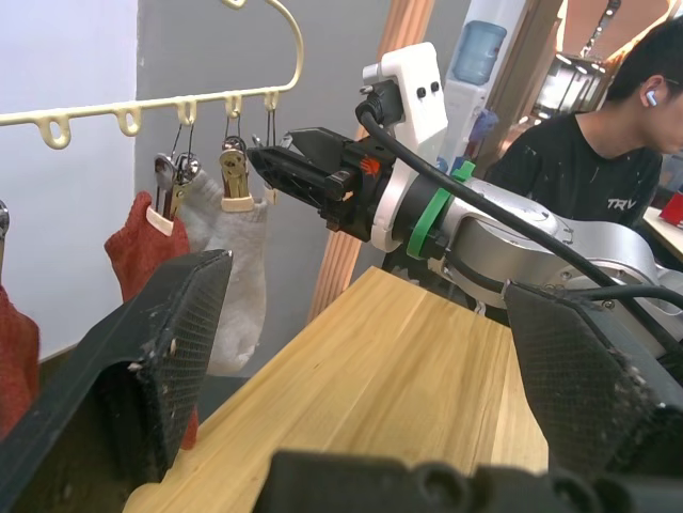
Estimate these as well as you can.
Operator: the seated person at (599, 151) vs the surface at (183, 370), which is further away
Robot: seated person at (599, 151)
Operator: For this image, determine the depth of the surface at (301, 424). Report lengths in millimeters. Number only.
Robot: 414
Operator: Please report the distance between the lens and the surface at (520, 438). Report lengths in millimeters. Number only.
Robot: 443
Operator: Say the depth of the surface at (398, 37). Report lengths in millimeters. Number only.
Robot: 510
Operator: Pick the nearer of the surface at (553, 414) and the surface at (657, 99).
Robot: surface at (553, 414)
